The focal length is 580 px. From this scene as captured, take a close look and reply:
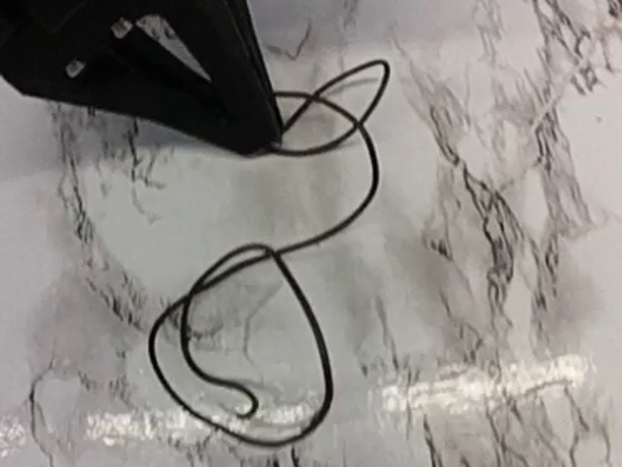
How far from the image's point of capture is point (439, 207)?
0.592ft

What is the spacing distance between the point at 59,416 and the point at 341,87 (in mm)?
146

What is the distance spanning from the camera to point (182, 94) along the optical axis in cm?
16.8

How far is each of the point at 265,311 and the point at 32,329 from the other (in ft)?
0.268

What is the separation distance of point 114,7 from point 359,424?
0.439 feet

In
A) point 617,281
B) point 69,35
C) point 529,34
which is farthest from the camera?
point 529,34

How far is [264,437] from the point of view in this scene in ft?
0.547

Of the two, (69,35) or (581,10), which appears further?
(581,10)

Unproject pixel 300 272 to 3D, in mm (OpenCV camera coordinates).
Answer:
(-3, 12, 178)

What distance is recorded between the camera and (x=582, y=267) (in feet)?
0.567

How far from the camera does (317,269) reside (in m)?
0.178

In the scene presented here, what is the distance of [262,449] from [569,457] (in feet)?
0.316

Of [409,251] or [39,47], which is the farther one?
[409,251]

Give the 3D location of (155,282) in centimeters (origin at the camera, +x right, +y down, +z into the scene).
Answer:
(-5.0, 1.6, 18.0)

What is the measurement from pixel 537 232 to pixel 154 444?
0.140 meters

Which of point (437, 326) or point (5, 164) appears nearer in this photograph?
point (437, 326)

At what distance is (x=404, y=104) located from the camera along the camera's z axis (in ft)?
0.622

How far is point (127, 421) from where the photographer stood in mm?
170

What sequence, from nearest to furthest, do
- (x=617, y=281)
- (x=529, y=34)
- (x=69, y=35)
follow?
(x=69, y=35), (x=617, y=281), (x=529, y=34)

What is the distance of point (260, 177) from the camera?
18.7 centimetres

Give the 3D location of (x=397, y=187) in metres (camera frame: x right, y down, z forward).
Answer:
(0.028, -0.015, 0.183)

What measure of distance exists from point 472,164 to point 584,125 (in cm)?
4.5

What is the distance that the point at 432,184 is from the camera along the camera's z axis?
0.183 metres
